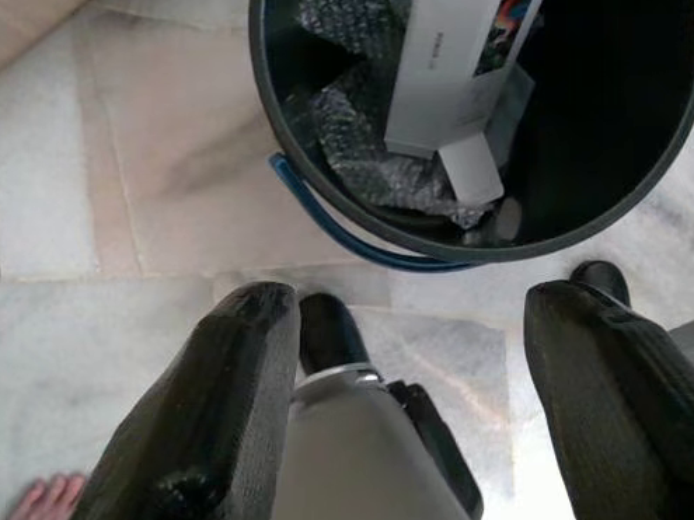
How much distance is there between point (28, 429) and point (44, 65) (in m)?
0.388

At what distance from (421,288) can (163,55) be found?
0.372 metres

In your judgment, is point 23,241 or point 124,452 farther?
point 23,241

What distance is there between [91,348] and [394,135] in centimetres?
39.1

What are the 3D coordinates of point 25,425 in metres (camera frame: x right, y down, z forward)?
(-0.342, 0.176, 0.620)

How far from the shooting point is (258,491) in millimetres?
73

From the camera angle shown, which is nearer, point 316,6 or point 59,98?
point 316,6

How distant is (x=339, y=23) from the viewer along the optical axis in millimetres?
433

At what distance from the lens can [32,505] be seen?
0.611 m

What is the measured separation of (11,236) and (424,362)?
1.507 feet

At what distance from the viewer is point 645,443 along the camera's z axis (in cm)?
6.1

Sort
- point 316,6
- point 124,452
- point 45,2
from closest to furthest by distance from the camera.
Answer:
1. point 124,452
2. point 316,6
3. point 45,2

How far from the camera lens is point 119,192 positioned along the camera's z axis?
0.620m

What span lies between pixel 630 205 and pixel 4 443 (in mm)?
646

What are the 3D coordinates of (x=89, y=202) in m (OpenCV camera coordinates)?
(-0.275, -0.061, 0.620)

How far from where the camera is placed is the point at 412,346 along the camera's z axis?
61.9cm

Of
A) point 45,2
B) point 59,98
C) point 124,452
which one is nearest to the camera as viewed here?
point 124,452

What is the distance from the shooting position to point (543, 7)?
0.459m

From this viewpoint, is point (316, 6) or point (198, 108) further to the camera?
point (198, 108)

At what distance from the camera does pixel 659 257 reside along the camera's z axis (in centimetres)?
62.1

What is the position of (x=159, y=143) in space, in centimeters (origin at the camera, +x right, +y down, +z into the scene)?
(-20.1, -12.5, 62.0)

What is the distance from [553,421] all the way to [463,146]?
0.482m

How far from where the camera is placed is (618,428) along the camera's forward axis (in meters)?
0.066
